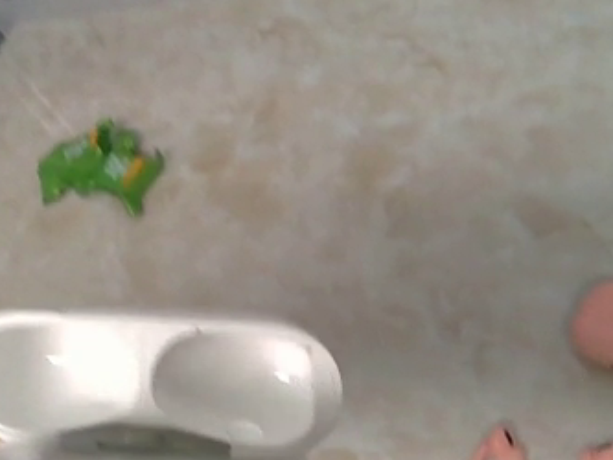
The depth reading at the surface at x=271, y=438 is 109 millimetres.
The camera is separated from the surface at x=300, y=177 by 533 millimetres.
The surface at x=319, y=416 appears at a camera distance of 111 millimetres.
